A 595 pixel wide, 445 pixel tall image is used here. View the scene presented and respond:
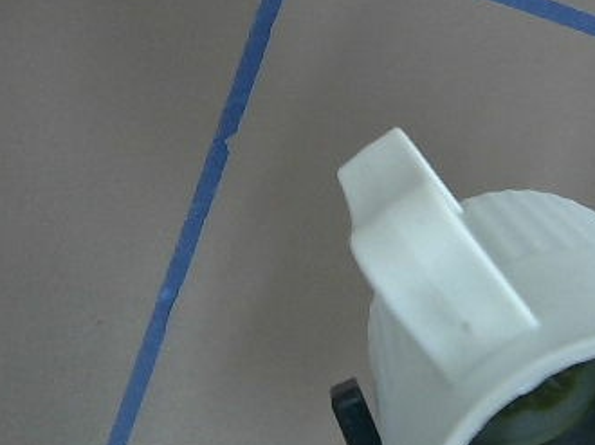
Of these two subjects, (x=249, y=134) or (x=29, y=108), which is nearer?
(x=29, y=108)

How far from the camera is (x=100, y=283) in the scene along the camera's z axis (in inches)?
15.60

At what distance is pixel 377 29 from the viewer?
38.1 centimetres

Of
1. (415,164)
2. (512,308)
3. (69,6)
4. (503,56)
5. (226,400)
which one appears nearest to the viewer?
(512,308)

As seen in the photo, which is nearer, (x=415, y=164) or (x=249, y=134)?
(x=415, y=164)

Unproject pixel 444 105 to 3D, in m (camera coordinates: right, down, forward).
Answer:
(0.073, -0.058, 0.412)

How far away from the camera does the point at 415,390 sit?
17.0 cm

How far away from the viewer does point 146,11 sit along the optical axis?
0.344 m

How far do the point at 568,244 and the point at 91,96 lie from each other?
232mm

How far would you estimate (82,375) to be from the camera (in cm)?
41.6

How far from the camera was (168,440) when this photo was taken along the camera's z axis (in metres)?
0.452

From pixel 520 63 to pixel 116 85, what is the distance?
20.0 centimetres

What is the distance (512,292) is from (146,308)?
0.915 ft

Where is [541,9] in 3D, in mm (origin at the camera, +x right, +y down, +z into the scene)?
(122, -106, 404)

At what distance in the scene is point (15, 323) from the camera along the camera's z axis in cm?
39.1

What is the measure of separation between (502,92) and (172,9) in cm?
17.4

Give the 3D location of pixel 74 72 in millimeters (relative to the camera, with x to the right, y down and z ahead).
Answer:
(-91, -61, 347)

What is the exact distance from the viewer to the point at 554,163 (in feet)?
1.485

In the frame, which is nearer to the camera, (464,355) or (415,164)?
(464,355)

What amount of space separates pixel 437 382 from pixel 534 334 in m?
0.021

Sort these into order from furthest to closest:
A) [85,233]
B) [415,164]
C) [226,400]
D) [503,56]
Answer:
[226,400] → [503,56] → [85,233] → [415,164]

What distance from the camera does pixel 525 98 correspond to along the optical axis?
426 millimetres
